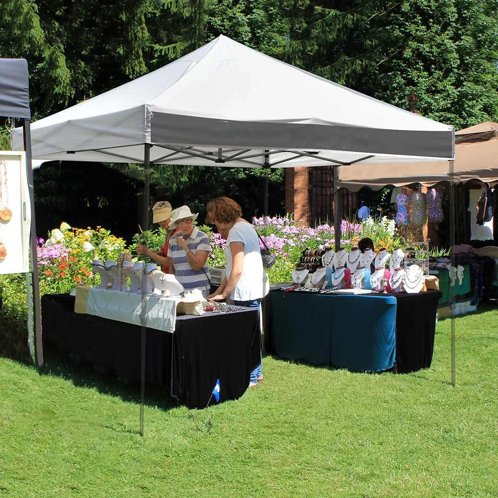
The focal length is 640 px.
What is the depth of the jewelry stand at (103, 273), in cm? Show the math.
Edges: (96, 259), (107, 288)
True span ≈ 26.2 cm
Span in the image = √((107 − 96)² + (288 − 259)²) = 31 px
Depth = focal length × true span / span in the image = 640 × 26.2 / 31 = 540.9 cm
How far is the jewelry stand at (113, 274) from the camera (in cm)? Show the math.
Edges: (110, 260), (118, 290)
True span ≈ 24.9 cm
Span in the image = √((118 − 110)² + (290 − 260)²) = 31 px
Depth = focal length × true span / span in the image = 640 × 24.9 / 31 = 514.1 cm
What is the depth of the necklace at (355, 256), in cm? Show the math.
Edges: (354, 250), (349, 267)
True span ≈ 16.1 cm
Span in the image = √((354 − 349)² + (267 − 250)²) = 18 px
Depth = focal length × true span / span in the image = 640 × 16.1 / 18 = 572.4 cm
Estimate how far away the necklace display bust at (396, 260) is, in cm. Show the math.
Edges: (398, 248), (392, 272)
True span ≈ 22.6 cm
Span in the image = √((398 − 392)² + (272 − 248)²) = 25 px
Depth = focal length × true span / span in the image = 640 × 22.6 / 25 = 578.6 cm
